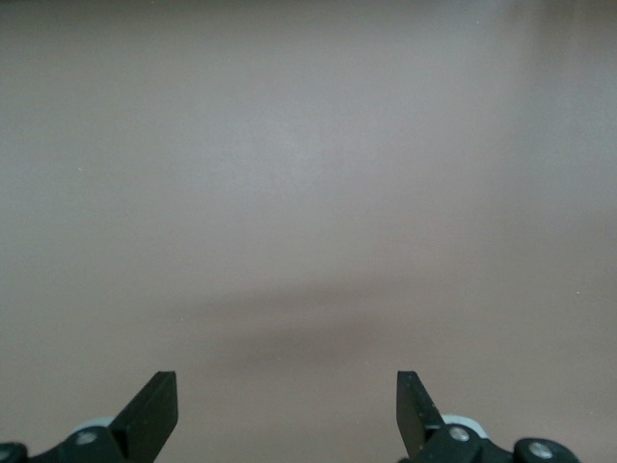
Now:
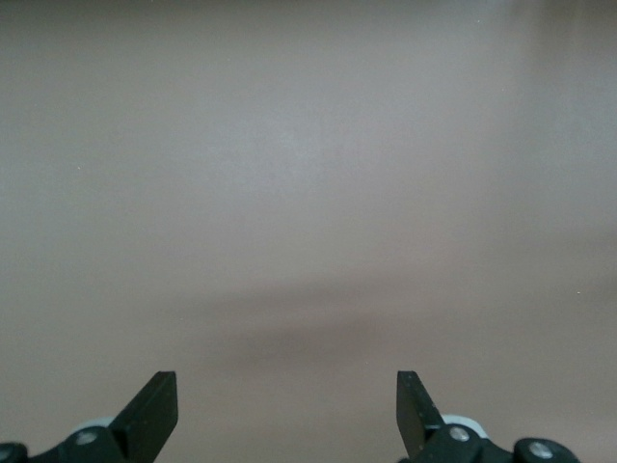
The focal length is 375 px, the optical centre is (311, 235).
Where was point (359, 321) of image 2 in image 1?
[359, 321]
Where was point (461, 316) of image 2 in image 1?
[461, 317]
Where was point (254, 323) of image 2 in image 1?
[254, 323]
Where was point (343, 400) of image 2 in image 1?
[343, 401]
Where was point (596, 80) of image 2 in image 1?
[595, 80]
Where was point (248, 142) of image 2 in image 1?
[248, 142]
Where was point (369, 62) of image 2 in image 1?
[369, 62]
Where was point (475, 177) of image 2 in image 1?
[475, 177]
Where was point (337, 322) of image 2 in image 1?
[337, 322]
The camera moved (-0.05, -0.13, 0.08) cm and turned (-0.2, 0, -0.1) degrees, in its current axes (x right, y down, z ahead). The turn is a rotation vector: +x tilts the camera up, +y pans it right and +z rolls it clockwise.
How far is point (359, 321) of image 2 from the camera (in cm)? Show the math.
In image 1: (359, 321)
Lens distortion: small
Without the rotation = (359, 321) rotated by (0.2, 0, 0.1) degrees = (359, 320)
Shift in y = 320 - 321 = -1 px, too small to triangulate
Depth ≈ 62.3 cm
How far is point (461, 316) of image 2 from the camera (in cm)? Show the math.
In image 1: (461, 317)
Lens distortion: small
Without the rotation = (461, 317) rotated by (0.2, 0, 0.1) degrees = (461, 316)
Shift in x = 461 - 461 = 0 px, too small to triangulate
Depth ≈ 63.2 cm
